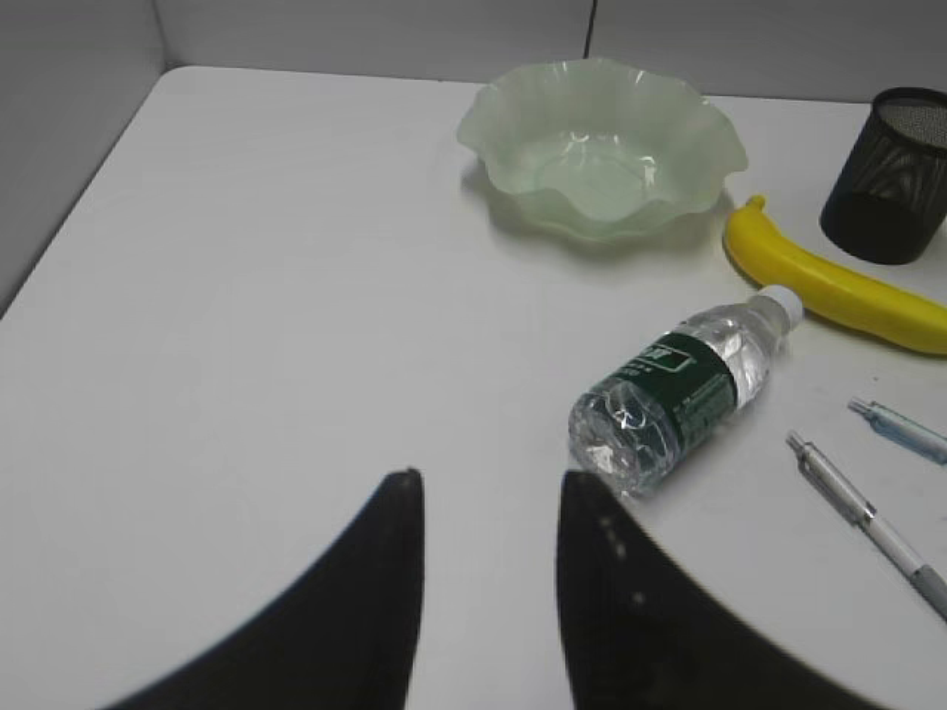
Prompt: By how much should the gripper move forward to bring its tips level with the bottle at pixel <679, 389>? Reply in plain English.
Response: Measured along the approach axis, the fingertips are short of the bottle at pixel <679, 389> by 24.1 centimeters.

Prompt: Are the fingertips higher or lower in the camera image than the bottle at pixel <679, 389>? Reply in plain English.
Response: The fingertips are lower in the camera image.

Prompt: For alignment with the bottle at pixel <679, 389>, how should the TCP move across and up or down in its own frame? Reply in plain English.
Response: To center the bottle at pixel <679, 389> on the tool axis, the gripper moves 10.3 centimeters right and 9.3 centimeters down.

